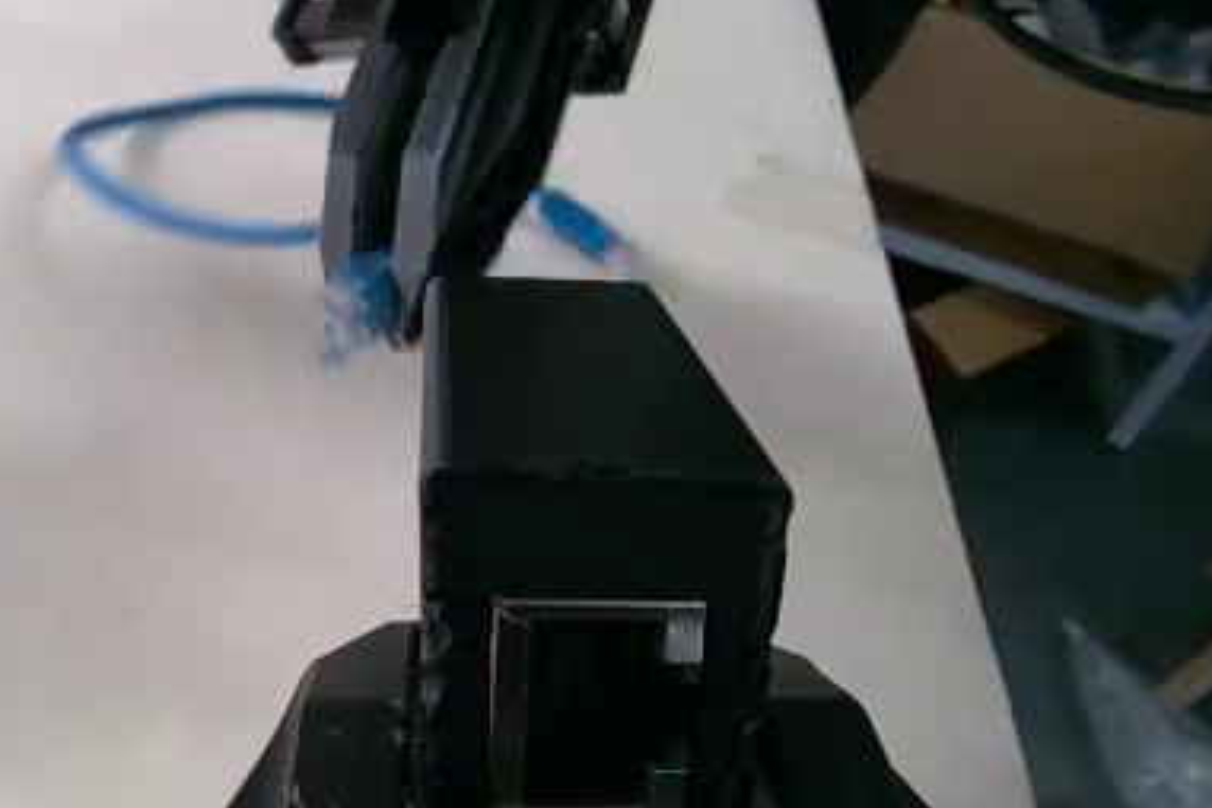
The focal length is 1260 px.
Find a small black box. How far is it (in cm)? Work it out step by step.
Pixel: (606, 507)
Opposite edges: (421, 756), (749, 759)
Apparent span = sqrt((749 - 421)^2 + (759 - 756)^2) = 328 px
Real span: about 1.9 cm
Distance from the camera = focal length * real span / apparent span = 1260 * 1.9 / 328 = 7.3 cm
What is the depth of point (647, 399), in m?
0.080
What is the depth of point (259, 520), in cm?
27.6
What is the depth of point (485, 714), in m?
0.072
